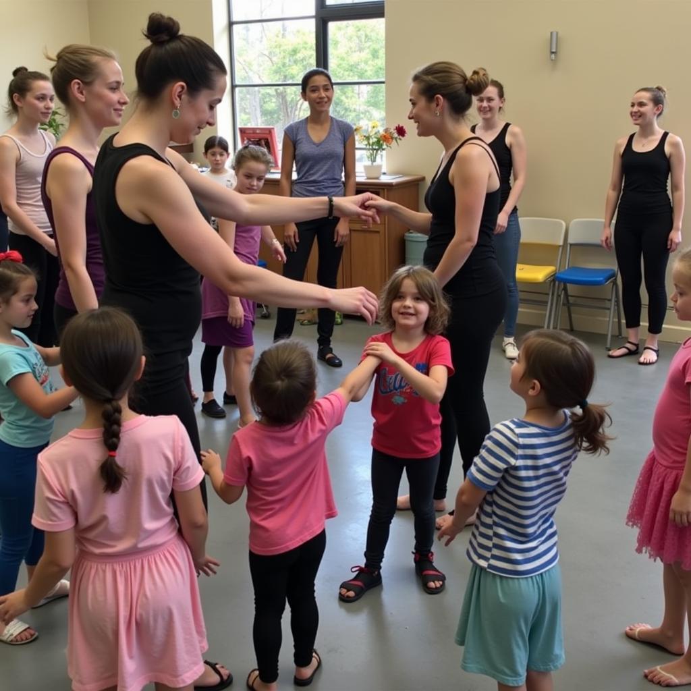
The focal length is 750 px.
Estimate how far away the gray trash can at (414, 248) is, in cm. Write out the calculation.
Opposite edges: (415, 232), (415, 265)
Actual size ≈ 24.0 cm
Size in the image = 265 - 232 = 33 px
Depth = focal length · actual size / size in the image = 750 · 24.0 / 33 = 545.5 cm
